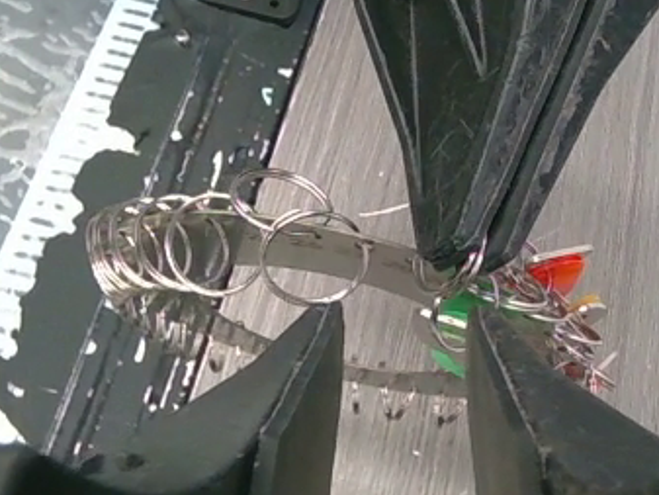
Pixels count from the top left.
**Question:** Let me know the depth of the surface at (x=184, y=120). [centimeters] A rough figure will do. Digits only.
**Answer:** 49

**Question:** In this picture, how far from the camera is the surface at (x=601, y=462) (centimeters)? A rough figure will do. Digits only.
**Answer:** 7

**Question:** Which is more close to camera, the surface at (x=61, y=278) or the surface at (x=622, y=36)?
**Answer:** surface at (x=622, y=36)

**Question:** What is the Euclidean distance between the surface at (x=622, y=36) and the surface at (x=184, y=120) (centimeters)? A rough figure will do. Digits only.
**Answer:** 38

**Question:** Compute the depth of the surface at (x=8, y=314) in camera coordinates. [centimeters] A rough figure will do. Digits only.
**Answer:** 45

